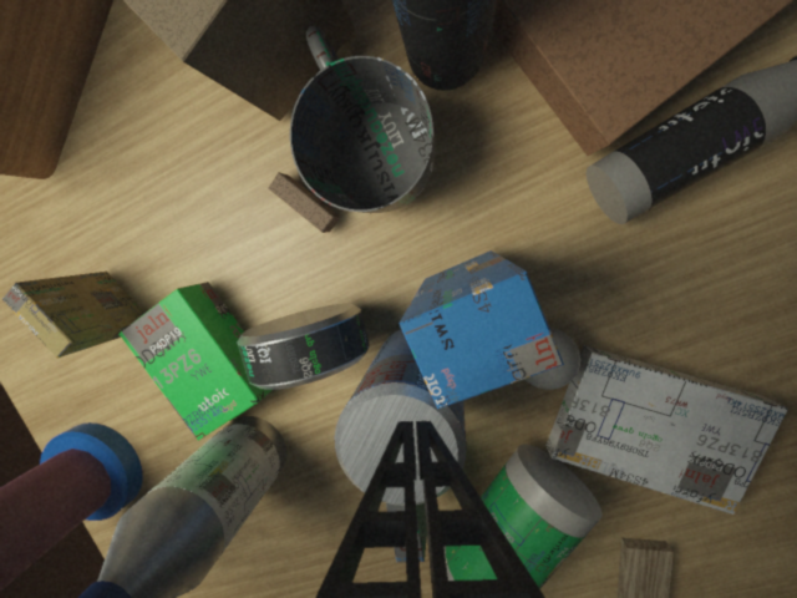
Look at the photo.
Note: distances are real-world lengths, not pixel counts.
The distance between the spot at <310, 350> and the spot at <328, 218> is 3.9 inches.
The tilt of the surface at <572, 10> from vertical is 90 deg.
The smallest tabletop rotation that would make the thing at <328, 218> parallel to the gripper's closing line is 40 deg.
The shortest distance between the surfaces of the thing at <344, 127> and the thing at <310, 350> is 2.5 inches.
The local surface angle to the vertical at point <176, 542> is 30 deg.
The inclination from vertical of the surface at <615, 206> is 0 deg.
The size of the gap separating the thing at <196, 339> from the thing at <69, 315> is 0.2 inches.
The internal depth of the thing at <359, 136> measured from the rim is 2.6 inches.
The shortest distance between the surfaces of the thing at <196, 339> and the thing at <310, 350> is 0.7 inches.
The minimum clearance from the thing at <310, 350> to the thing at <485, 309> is 1.8 inches.
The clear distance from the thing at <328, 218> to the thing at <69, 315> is 6.3 inches.
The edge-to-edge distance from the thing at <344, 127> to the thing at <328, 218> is 0.5 inches.
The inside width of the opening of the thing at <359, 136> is 3.1 inches.
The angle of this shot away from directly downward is 13 deg.
